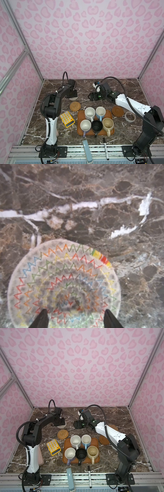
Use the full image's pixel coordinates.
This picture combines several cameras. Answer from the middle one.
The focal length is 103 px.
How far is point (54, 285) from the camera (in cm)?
9.5
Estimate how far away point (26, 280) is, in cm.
9.3
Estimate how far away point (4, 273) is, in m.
0.095
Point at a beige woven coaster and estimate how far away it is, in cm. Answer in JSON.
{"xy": [64, 275], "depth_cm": 9.5}
